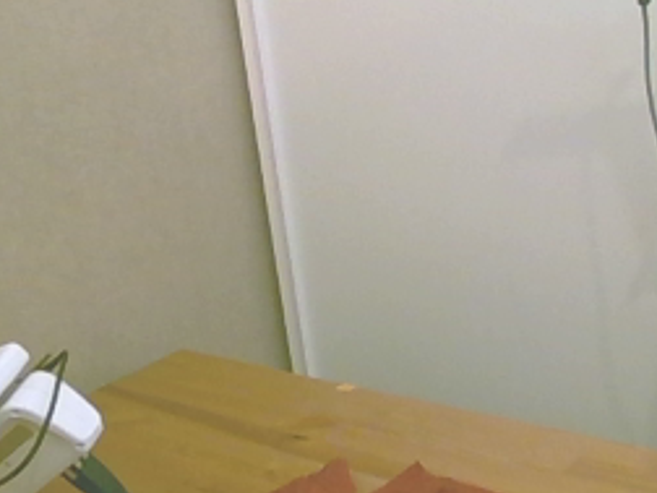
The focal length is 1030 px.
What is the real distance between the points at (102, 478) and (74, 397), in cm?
7.8
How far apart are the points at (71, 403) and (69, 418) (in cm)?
1.5
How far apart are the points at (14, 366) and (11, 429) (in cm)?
5.1
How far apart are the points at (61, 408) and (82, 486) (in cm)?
7.6
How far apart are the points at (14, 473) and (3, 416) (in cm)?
6.5
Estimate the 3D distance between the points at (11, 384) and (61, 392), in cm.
3.9
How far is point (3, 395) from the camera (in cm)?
80.6
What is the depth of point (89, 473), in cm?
84.3
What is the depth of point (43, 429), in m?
0.81
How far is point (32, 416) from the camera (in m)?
0.80
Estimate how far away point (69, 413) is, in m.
0.81
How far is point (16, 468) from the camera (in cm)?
83.8
